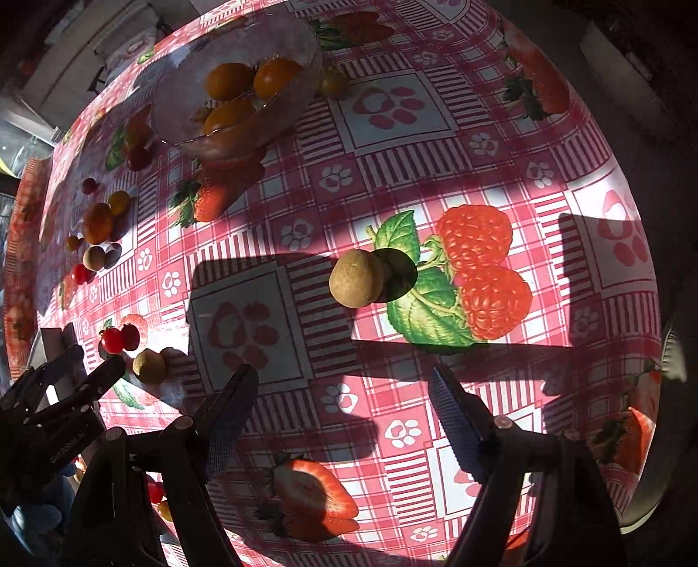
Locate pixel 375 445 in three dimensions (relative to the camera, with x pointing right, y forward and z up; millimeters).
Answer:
(19, 135, -83)

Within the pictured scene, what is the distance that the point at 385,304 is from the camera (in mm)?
138

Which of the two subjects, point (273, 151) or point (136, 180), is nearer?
point (273, 151)

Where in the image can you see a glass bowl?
[192, 109]

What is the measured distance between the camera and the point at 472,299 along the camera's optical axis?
130 millimetres

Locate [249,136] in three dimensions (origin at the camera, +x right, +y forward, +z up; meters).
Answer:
(-0.052, 0.124, 0.090)

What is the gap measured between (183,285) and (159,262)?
1.26 inches

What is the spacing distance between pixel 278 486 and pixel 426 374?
0.400ft

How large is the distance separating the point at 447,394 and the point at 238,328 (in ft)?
0.39

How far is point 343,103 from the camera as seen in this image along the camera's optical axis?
0.484 ft

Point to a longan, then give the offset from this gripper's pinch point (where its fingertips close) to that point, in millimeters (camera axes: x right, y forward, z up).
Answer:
(357,278), offset (5, -11, 45)

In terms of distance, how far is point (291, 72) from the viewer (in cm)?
12.1

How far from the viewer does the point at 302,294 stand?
14.5cm

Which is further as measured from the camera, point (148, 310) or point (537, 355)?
point (148, 310)

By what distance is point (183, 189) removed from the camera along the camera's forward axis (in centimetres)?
16.3

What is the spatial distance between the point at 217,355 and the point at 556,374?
0.21 metres

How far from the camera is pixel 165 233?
16.3cm

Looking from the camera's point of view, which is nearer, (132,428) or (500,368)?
(500,368)

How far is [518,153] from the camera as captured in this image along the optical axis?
123 millimetres
